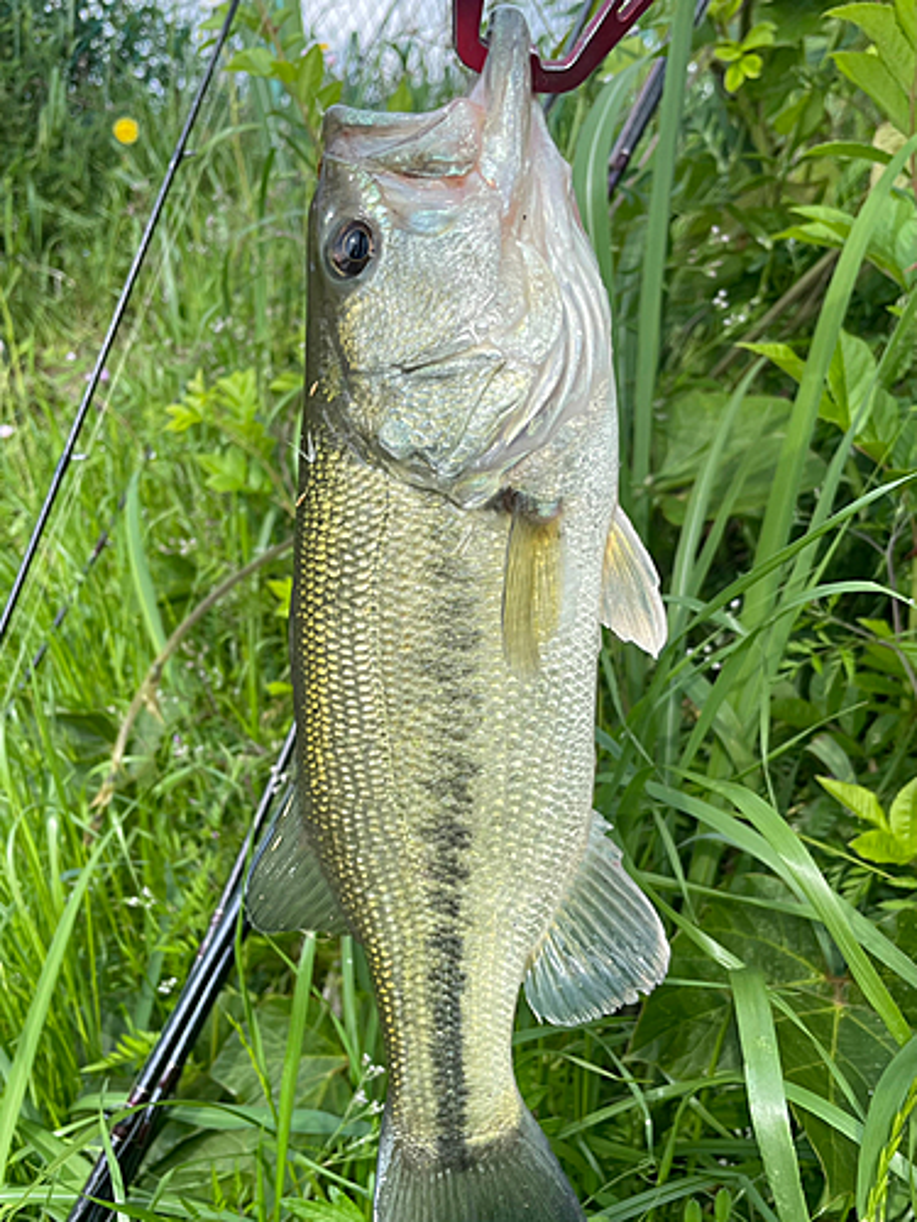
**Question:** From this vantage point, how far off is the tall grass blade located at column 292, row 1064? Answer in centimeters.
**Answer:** approx. 59.1cm

